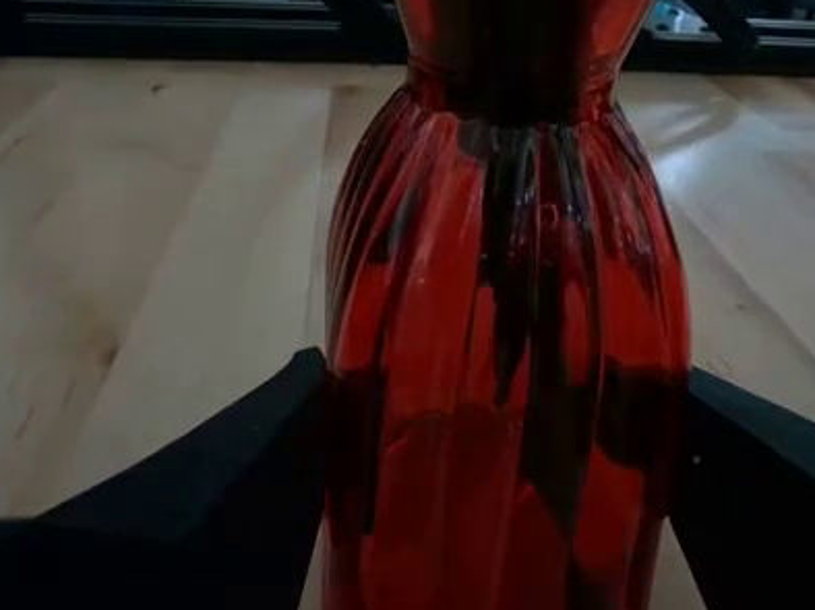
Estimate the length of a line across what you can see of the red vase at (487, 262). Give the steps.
True size ≈ 4.7 cm
Endpoints: (330, 258), (681, 267)
Size in pixels = √((681 - 330)² + (267 - 258)²) = 351 px
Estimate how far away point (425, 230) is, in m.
0.082
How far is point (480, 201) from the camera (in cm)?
8.0
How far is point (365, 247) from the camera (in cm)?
8.6
